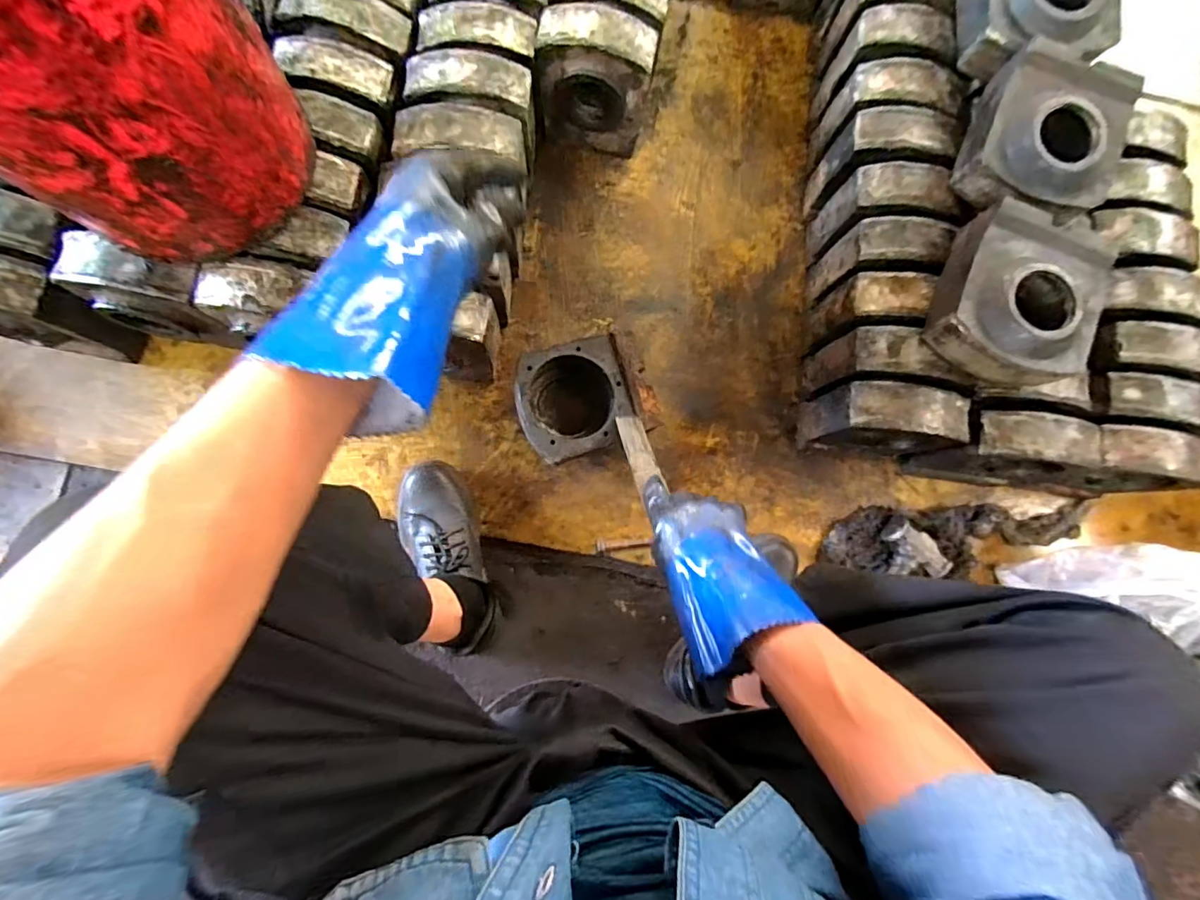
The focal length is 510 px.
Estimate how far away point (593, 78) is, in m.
0.714
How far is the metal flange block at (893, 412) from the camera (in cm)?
73.1
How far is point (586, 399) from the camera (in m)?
0.697
